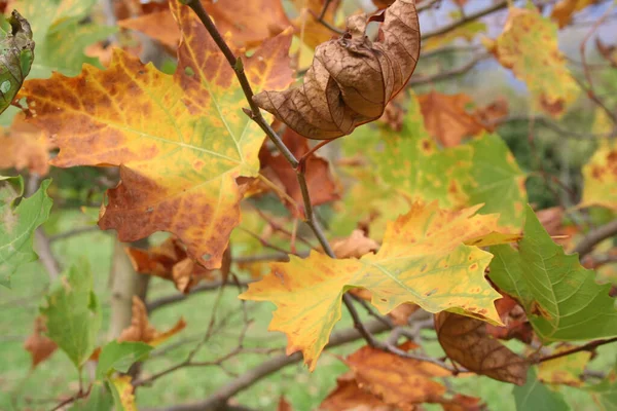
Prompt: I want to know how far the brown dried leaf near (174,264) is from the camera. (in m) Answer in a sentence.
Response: The distance from the camera to the brown dried leaf near (174,264) is 0.612 m.

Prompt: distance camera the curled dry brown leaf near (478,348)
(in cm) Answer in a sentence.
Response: The curled dry brown leaf near (478,348) lies at roughly 49.0 cm from the camera.

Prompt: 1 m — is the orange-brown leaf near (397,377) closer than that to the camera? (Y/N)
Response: Y

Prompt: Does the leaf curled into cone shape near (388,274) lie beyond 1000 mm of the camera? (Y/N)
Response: N

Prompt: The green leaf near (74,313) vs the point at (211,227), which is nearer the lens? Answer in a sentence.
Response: Of the green leaf near (74,313) and the point at (211,227), the shallower in depth is the point at (211,227).

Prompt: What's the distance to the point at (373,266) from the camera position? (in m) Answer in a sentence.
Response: The camera is separated from the point at (373,266) by 0.483 m.

